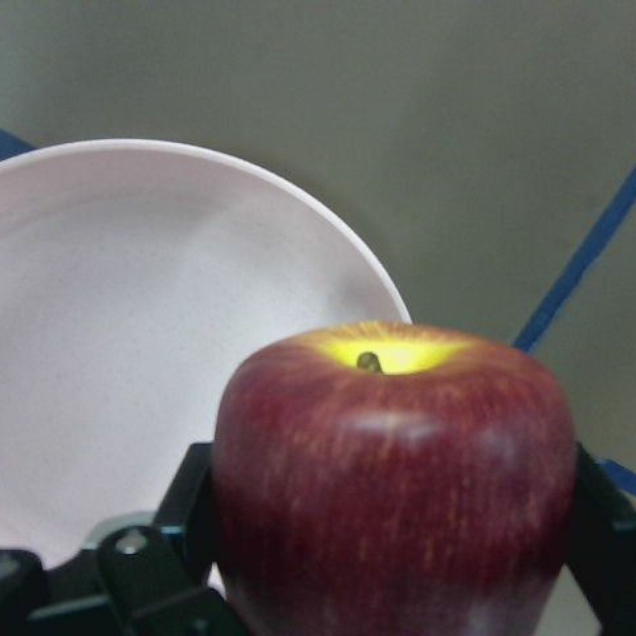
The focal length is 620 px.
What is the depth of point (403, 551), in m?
0.103
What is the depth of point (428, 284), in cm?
24.5
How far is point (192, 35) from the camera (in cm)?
20.7
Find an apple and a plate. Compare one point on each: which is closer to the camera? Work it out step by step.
Apple: at (395, 460), depth ≈ 10.4 cm
Plate: at (92, 284), depth ≈ 21.7 cm
Compare the depths: 10.4 < 21.7
Closer: apple
